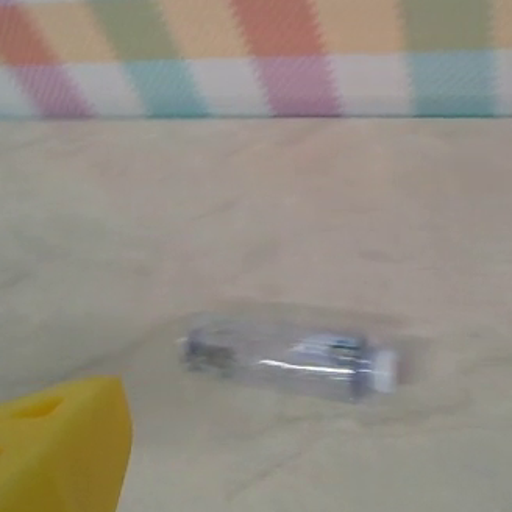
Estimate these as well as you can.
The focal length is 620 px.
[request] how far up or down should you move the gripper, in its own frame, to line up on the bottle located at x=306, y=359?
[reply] 29.9 cm down
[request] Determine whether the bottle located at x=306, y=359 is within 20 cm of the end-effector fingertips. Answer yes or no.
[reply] no
